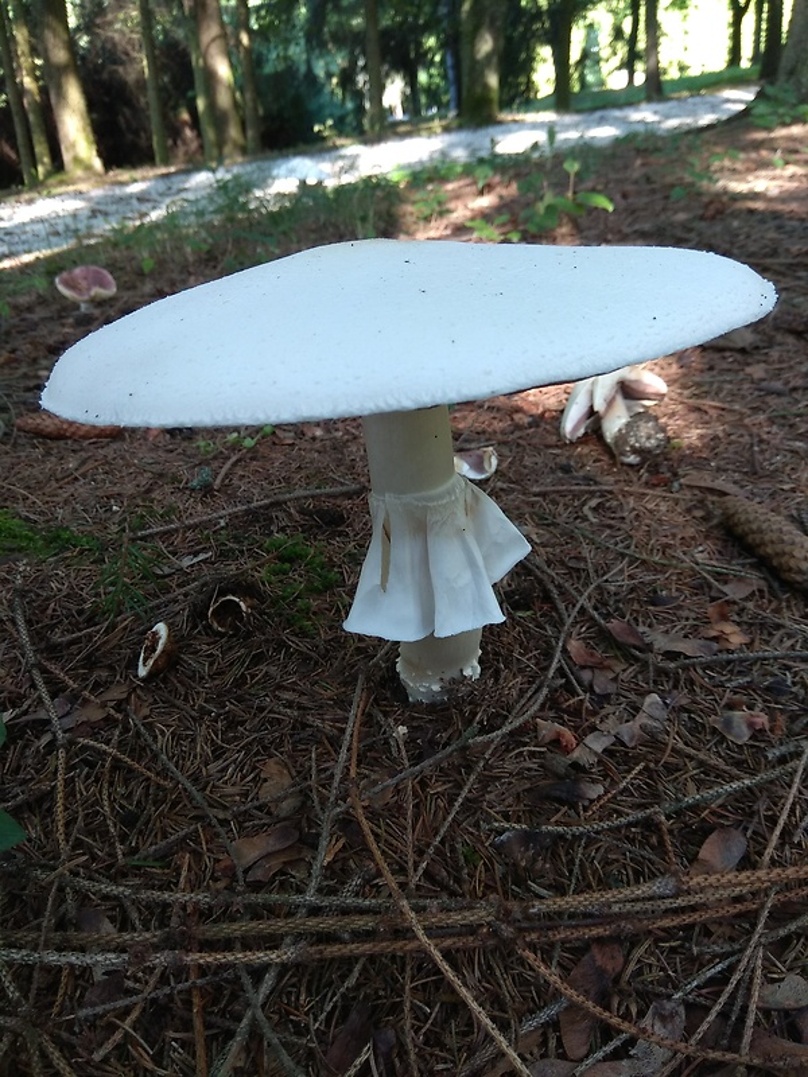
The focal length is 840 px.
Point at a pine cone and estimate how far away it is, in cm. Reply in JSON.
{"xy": [62, 427], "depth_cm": 36.4}
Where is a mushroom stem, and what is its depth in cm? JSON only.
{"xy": [428, 553], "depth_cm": 20.5}
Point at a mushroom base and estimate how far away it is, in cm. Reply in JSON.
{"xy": [438, 664], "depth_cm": 22.5}
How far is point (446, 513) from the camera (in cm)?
20.5
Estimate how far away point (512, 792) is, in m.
0.203
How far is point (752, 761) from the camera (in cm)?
20.6
